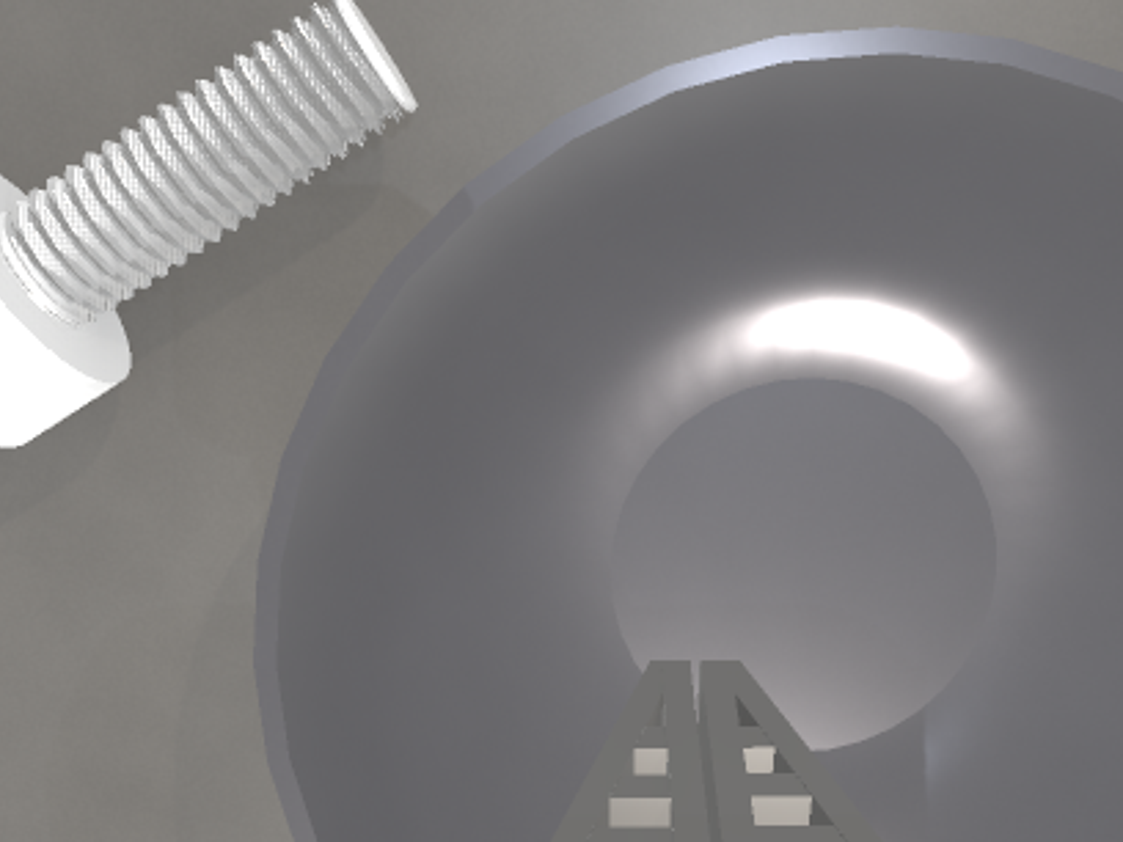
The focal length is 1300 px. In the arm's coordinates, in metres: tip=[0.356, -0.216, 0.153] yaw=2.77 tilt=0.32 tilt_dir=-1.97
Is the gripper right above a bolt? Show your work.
Bolt: pixel (48, 265)
Going straight down, the gripper lands at: (650, 510)
Error right in the image: about -0.086 m
Error up in the image: about 0.041 m
Image right, in the arm's axes = (cos(yaw), sin(yaw)) = (cos(2.77), sin(2.77)) = (-0.932, 0.363)
Image up, in the arm's axes = (-sin(yaw), cos(yaw)) = (-0.363, -0.932)
Move = error right * image right + error up * image up = -0.086 * (-0.932, 0.363) + 0.041 * (-0.363, -0.932) = (0.065, -0.069) m
Target = tip + move = (0.356, -0.216) + (0.065, -0.069) = (0.421, -0.285) m
Distance to move = sqrt(0.065^2 + (-0.069)^2) = 0.095 m
Lined up (within 0.02 m)? 0.095 >= 0.02, so no
